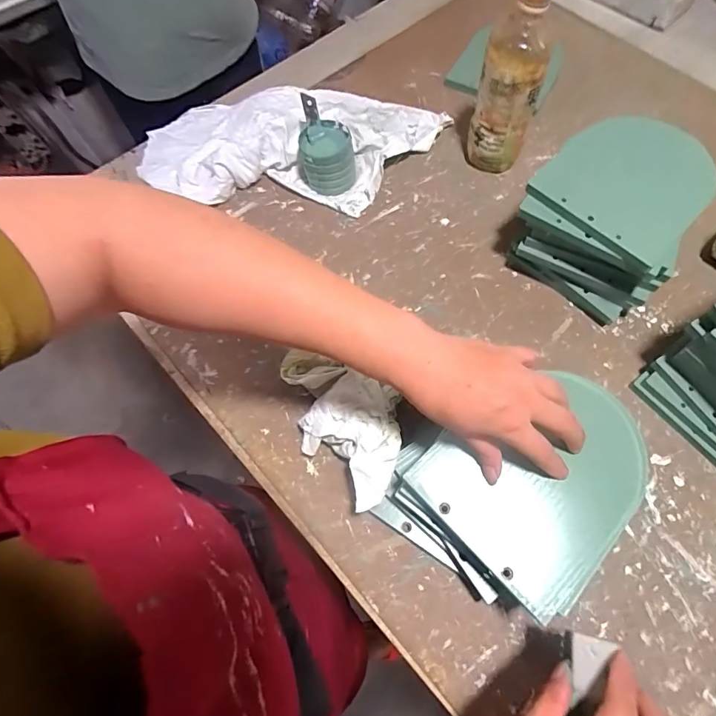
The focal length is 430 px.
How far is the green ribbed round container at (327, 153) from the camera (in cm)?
55.1
